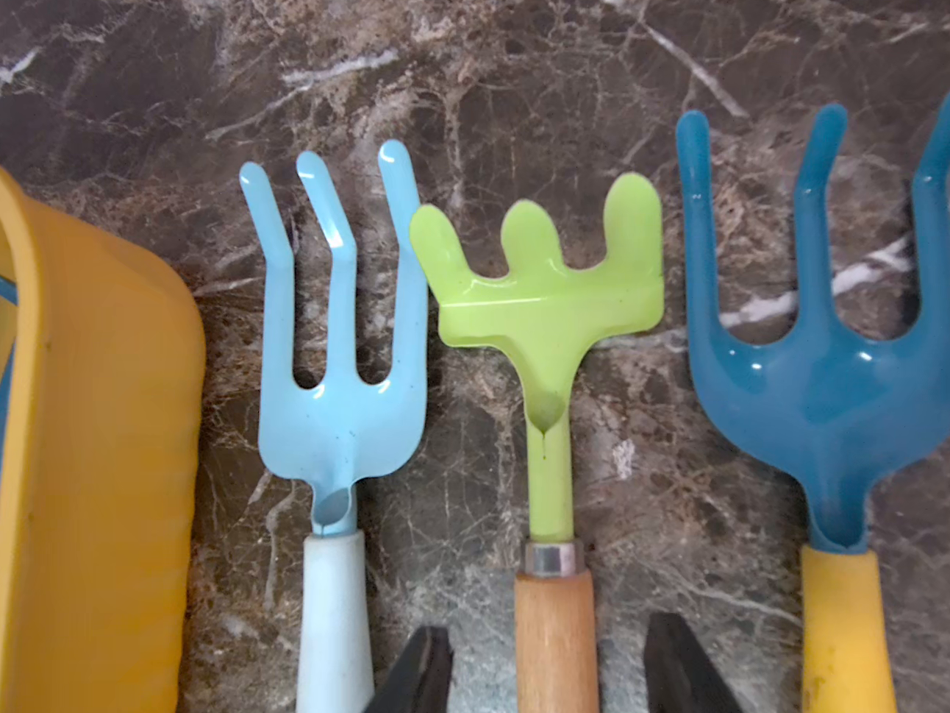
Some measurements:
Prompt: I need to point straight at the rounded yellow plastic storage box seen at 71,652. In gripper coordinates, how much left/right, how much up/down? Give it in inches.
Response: left 4.7 / down 1.1

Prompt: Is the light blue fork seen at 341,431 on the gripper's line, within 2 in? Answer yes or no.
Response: no

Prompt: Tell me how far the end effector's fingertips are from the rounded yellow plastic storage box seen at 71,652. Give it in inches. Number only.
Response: 4.9

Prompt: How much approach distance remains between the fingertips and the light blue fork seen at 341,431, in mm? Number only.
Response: 75

